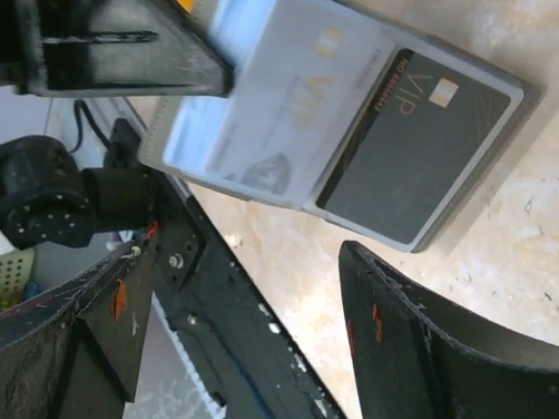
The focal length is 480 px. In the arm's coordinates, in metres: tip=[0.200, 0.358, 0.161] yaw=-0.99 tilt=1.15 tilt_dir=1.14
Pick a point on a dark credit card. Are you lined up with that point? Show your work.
Dark credit card: at (433, 111)
Going straight down, the gripper lands at: (464, 231)
Error right in the picture ≈ 0.008 m (as if seen from straight overhead; perspective puts the point's pixel left of the landing spot)
Error up in the picture ≈ 0.054 m
Picture right, in the arm's axes = (cos(yaw), sin(yaw)) = (cos(-0.99), sin(-0.99)) = (0.549, -0.836)
Picture up, in the arm's axes = (-sin(yaw), cos(yaw)) = (0.836, 0.549)
Move = error right × picture right + error up × picture up = 0.008 × (0.549, -0.836) + 0.054 × (0.836, 0.549) = (0.050, 0.023) m
Target = tip + move = (0.200, 0.358) + (0.050, 0.023) = (0.250, 0.381) m
Length of the move = √(0.050² + 0.023²) = 0.055 m
Lined up (within 0.02 m)? 0.055 ≥ 0.02, so no
